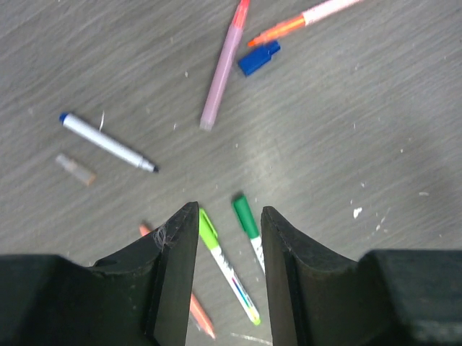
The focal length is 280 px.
Tell me if the blue cap at (258,57) would slide into a 0.028 meters opening without touching the sides. -> Yes
Does the green cap at (241,205) or the blue cap at (258,57) sit farther from the camera? -> Of the green cap at (241,205) and the blue cap at (258,57), the one with the larger depth is the green cap.
Where along the depth axis is the pink pen at (234,32), counting from the camera in meters? -> The distance between the lens and the pink pen at (234,32) is 0.208 meters.
Estimate the distance between the camera and the white pen at (69,120). Answer in meters. -> Along the camera's viewing axis, the white pen at (69,120) is 0.222 meters out.
What would a ruler say the blue cap at (258,57) is, lengthwise in meters? -> The length of the blue cap at (258,57) is about 0.033 meters.
I'm wondering how far the blue cap at (258,57) is from the white pen at (69,120). Answer in meters. -> The white pen at (69,120) and the blue cap at (258,57) sit about 0.156 meters from each other.
